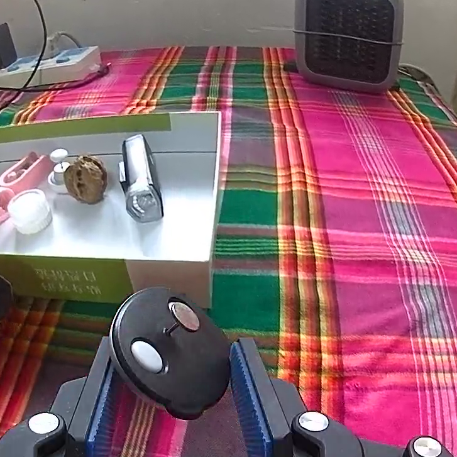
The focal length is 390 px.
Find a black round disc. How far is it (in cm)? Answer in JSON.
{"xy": [188, 376], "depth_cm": 10.6}
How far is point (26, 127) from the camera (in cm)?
29.2
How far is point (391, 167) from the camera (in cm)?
26.3
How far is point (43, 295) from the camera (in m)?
0.205
